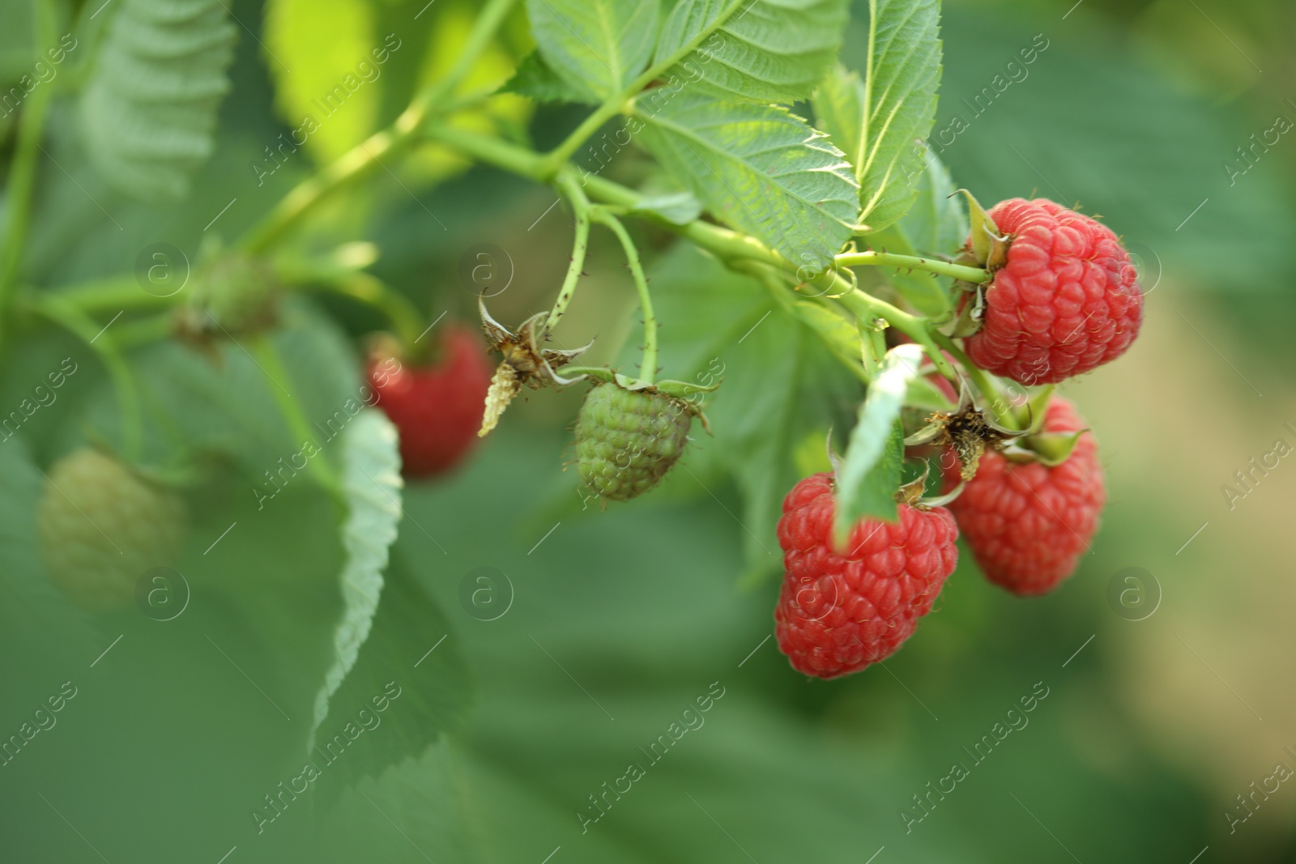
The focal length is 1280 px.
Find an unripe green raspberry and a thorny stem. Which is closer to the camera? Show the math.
Unripe green raspberry: pixel (105, 529), depth ≈ 15.9 cm
Thorny stem: pixel (703, 235), depth ≈ 13.4 cm
Depths: 13.4 < 15.9
Answer: thorny stem
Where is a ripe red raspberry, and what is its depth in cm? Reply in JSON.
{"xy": [854, 580], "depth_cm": 12.6}
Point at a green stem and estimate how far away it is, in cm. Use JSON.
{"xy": [643, 293], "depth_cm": 12.7}
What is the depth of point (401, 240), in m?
0.22
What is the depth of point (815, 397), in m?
0.15
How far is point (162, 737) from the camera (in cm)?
13.8
